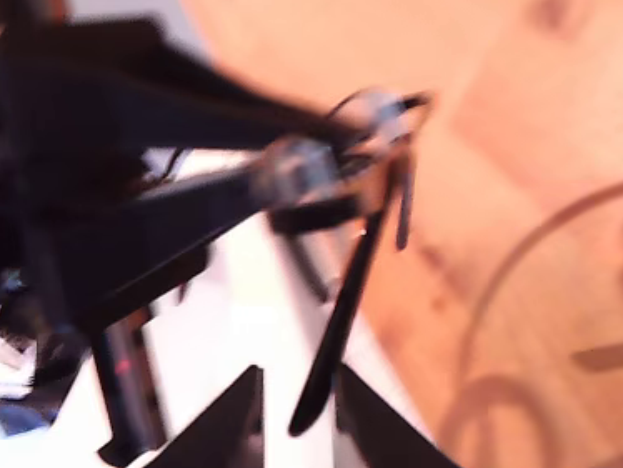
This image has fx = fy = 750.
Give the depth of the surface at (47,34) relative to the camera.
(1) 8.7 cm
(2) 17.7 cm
2
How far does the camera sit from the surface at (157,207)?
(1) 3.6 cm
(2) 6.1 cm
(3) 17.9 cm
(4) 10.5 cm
3
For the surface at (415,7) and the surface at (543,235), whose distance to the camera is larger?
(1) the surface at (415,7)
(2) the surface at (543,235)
1
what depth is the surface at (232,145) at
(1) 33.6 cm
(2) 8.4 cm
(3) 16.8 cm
3
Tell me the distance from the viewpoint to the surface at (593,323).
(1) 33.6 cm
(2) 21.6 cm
2
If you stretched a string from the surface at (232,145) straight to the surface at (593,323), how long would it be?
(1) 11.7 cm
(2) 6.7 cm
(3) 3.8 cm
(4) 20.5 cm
1
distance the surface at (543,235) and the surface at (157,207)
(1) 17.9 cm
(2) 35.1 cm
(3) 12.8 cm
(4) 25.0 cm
3
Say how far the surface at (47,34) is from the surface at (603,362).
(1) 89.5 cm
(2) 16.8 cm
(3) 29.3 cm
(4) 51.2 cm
2
